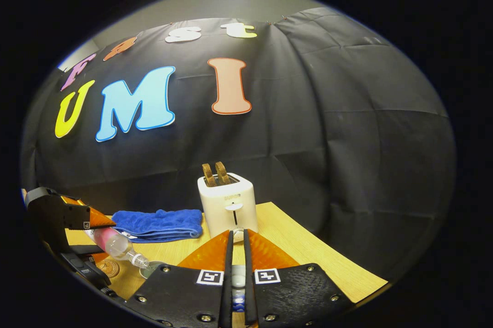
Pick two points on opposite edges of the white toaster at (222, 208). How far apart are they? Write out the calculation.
True span ≈ 11.7 cm
Edges: (203, 211), (255, 204)
Span in pixels = sqrt((255 - 203)^2 + (211 - 204)^2) = 52 px
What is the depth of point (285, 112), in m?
0.521
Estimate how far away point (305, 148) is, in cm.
49.5
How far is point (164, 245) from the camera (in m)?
0.304
